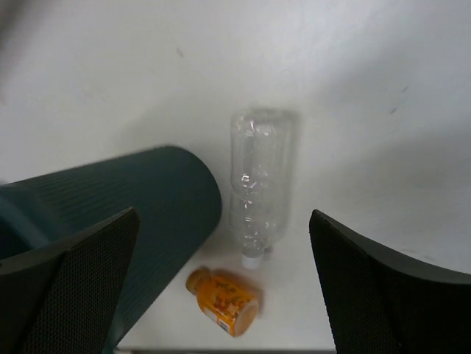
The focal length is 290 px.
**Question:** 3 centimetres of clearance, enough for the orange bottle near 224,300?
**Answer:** no

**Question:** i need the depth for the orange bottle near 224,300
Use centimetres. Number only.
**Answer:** 42

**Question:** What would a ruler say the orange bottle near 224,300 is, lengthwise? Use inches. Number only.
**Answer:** 5

